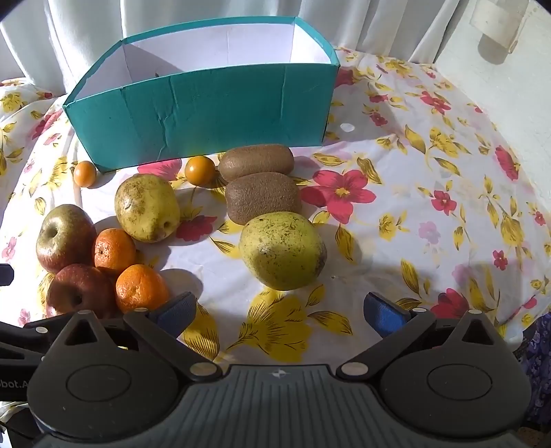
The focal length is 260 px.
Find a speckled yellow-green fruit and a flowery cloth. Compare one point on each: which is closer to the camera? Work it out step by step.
Speckled yellow-green fruit: pixel (282, 249), depth ≈ 16.8 cm
Flowery cloth: pixel (419, 201), depth ≈ 26.4 cm
Compare the depths: 16.8 < 26.4
Closer to the camera: speckled yellow-green fruit
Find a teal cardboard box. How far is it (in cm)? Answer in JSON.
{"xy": [190, 89], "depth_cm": 19.1}
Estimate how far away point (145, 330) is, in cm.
6.8
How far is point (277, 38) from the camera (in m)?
0.318
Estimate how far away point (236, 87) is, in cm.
20.1
